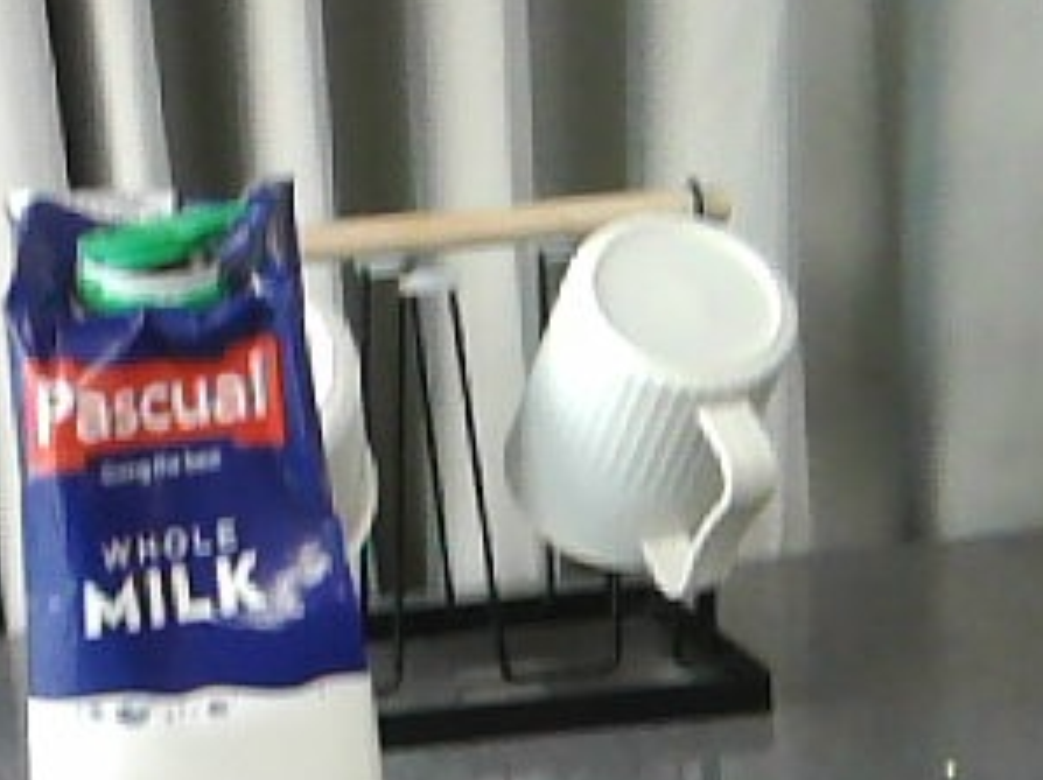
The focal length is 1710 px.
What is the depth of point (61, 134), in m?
0.74
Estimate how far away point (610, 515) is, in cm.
58.2
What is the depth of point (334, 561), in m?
0.33
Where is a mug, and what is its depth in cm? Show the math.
Position in the image: (638, 456)
Edge pixels: (602, 563), (724, 232)
Size in pixels = √((724 - 602)² + (563 - 232)²) = 353 px
True size ≈ 11.9 cm
Distance = focal length × true size / size in pixels = 1710 × 11.9 / 353 = 57.6 cm
